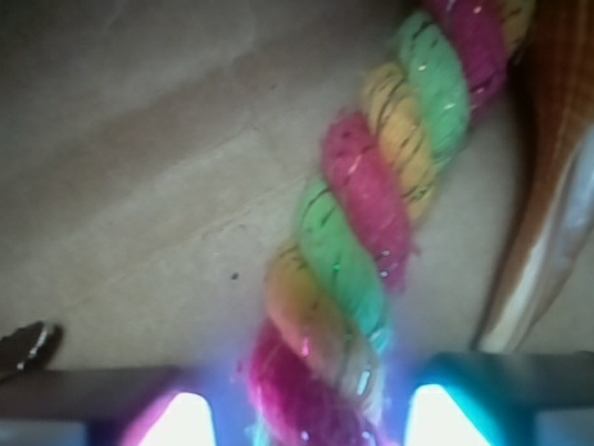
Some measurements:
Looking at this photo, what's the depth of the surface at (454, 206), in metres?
0.068 metres

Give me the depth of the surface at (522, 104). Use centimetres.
6.8 centimetres

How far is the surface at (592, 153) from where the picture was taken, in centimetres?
5.9 centimetres

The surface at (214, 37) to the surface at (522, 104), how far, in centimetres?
4.9 centimetres

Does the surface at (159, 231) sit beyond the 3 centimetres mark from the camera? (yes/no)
Yes

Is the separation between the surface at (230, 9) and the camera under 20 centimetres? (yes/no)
Yes

